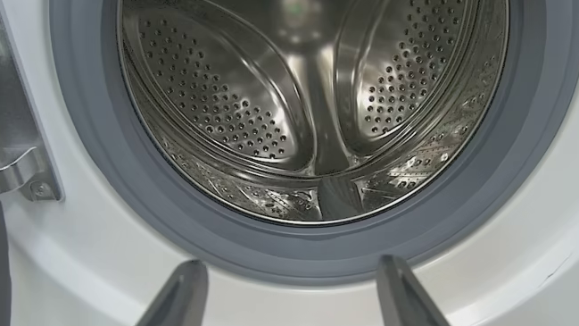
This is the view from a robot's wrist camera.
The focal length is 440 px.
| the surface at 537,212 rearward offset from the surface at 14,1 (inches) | 2.1 |
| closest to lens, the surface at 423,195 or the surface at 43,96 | surface at 43,96 |
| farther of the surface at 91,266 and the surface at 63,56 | surface at 91,266 |
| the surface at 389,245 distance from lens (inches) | 13.8 |
